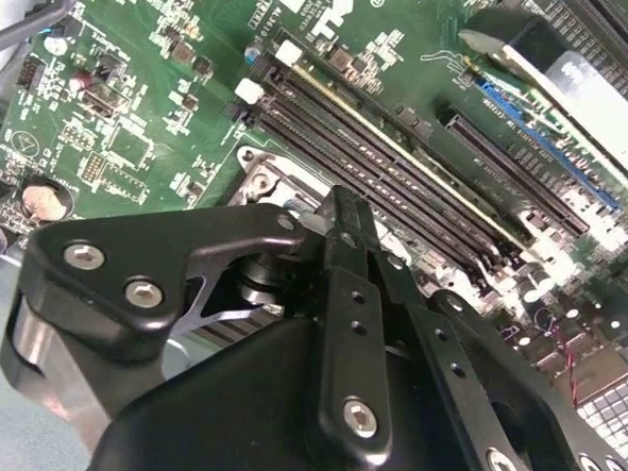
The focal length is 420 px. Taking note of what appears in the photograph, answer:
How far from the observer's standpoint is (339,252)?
4.35 inches

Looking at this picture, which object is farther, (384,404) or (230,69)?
(230,69)

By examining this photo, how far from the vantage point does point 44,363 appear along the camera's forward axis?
72mm

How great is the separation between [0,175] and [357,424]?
0.221 meters

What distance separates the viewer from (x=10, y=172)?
0.665 ft

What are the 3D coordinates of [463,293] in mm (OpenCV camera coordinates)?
(83, 32, 231)

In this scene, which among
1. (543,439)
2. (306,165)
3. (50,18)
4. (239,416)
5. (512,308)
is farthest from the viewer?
(512,308)

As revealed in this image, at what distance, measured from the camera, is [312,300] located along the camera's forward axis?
0.322ft

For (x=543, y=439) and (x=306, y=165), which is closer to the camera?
(x=543, y=439)

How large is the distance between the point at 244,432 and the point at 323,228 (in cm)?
7.5

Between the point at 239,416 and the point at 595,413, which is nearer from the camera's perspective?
the point at 239,416

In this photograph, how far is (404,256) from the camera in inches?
8.61

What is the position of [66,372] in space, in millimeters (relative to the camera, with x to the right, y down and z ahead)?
(-40, 22, 67)

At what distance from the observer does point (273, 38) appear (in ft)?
0.551

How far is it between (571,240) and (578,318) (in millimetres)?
46

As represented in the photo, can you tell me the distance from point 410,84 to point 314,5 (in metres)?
0.050

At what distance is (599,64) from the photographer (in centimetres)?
16.8

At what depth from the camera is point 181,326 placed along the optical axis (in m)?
0.094

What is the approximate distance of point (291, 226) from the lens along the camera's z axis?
4.37 inches

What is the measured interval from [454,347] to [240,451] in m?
0.051

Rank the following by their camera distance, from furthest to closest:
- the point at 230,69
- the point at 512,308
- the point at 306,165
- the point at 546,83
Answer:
the point at 512,308 > the point at 306,165 > the point at 230,69 > the point at 546,83

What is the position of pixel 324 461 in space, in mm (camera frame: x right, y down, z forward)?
(2, 33, 60)

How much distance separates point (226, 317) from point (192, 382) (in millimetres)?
42
